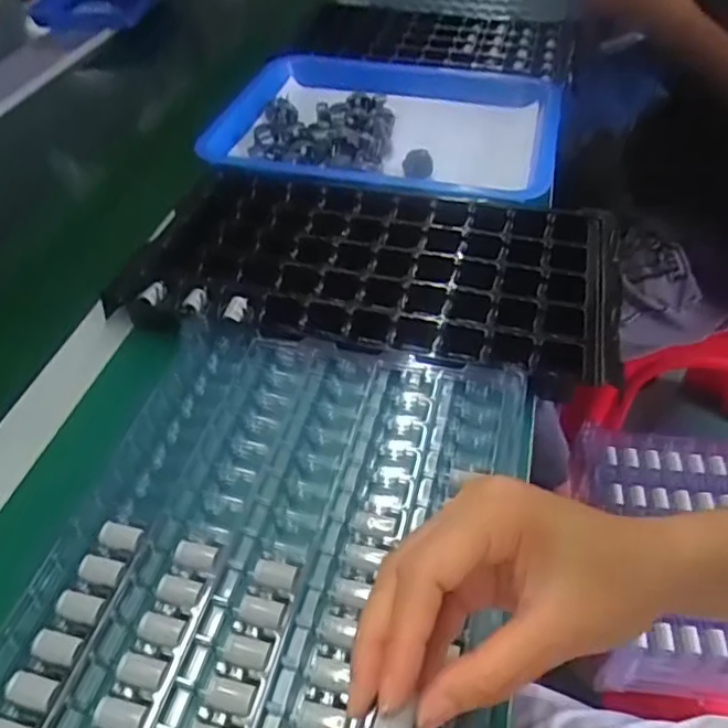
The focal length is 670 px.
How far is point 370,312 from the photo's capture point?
47.4 cm

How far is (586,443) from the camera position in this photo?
2.142 feet

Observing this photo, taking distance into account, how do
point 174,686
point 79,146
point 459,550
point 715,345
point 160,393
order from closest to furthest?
point 459,550 → point 174,686 → point 160,393 → point 715,345 → point 79,146

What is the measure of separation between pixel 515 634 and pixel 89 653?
0.20m

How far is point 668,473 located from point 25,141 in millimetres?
1492

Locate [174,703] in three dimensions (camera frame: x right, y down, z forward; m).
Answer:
(-0.083, 0.150, 0.294)

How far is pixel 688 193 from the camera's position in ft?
3.66

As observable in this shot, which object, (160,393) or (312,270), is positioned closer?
(160,393)

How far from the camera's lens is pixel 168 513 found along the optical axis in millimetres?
365

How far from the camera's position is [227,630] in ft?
1.04

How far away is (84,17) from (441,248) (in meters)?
0.78

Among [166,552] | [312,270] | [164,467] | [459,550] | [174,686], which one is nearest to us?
[459,550]

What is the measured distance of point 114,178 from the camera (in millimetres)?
1746

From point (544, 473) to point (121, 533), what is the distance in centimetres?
70.5

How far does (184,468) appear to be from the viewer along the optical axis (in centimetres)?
38.8

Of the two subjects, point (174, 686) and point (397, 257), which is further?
point (397, 257)

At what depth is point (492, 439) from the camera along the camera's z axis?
0.40m

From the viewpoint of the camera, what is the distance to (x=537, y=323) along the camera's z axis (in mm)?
471

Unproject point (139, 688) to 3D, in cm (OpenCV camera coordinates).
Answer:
(-10.0, 14.5, 29.7)

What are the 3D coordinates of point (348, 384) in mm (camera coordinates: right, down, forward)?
(-10, 13, 435)

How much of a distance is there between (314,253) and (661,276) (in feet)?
1.44

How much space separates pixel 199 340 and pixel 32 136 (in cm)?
132.0
